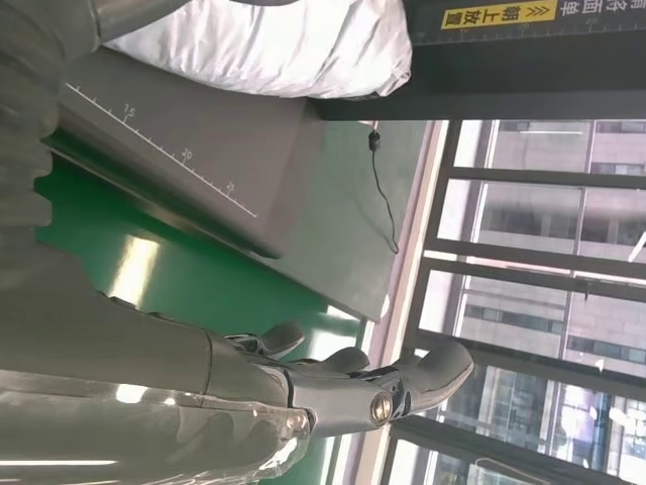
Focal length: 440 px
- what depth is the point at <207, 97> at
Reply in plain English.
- In camera coordinates, the point at <207, 97> has a depth of 0.31 meters.
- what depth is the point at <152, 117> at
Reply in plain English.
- In camera coordinates, the point at <152, 117> has a depth of 0.27 meters.
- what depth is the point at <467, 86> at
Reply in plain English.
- In camera coordinates, the point at <467, 86> has a depth of 0.34 meters.
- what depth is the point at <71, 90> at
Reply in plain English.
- In camera coordinates, the point at <71, 90> has a depth of 0.23 meters.
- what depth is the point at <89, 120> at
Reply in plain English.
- In camera coordinates, the point at <89, 120> has a depth of 0.24 meters.
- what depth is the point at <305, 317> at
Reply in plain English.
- In camera coordinates, the point at <305, 317> has a depth of 0.58 meters.
